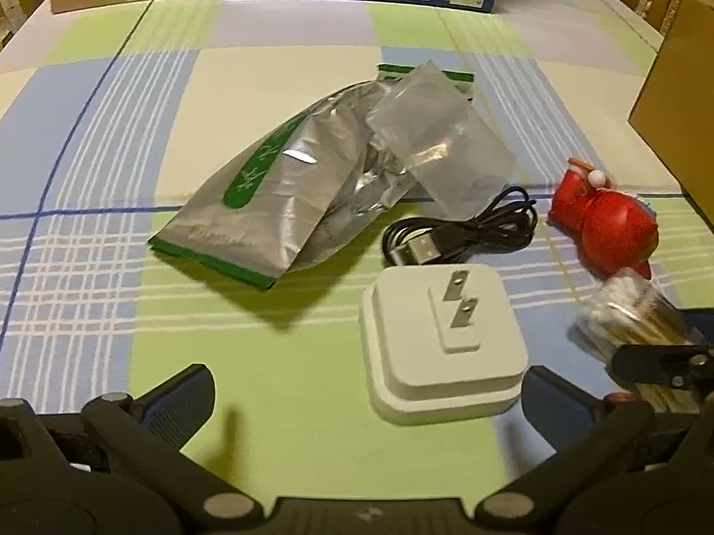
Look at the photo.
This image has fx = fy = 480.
To place the red toy located at (615, 227) at the white plug charger located at (441, 334), which direction across the image would it travel, left or right? Format: JSON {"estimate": "left"}
Is the white plug charger located at (441, 334) narrower than a width of 3 inches? Format: JSON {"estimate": true}
Which direction on screen, down or up, brings the white plug charger located at (441, 334) to the red toy located at (615, 227)? Format: JSON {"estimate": "up"}
